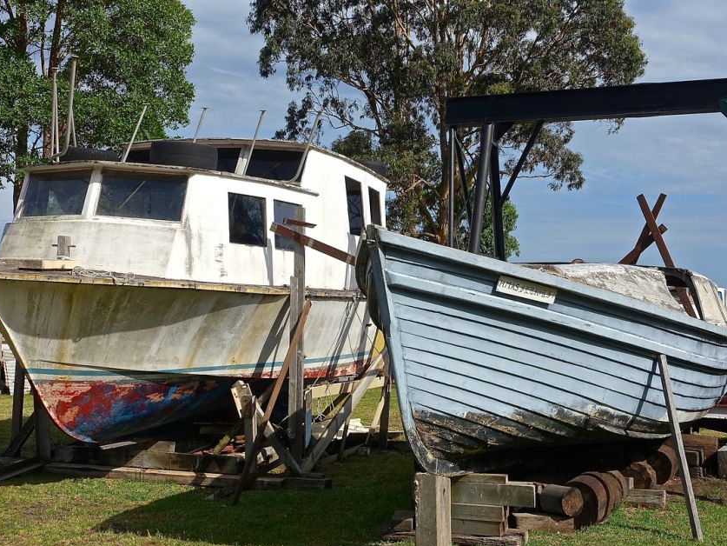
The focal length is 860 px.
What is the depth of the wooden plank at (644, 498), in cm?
756.2
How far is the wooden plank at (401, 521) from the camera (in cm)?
669.5
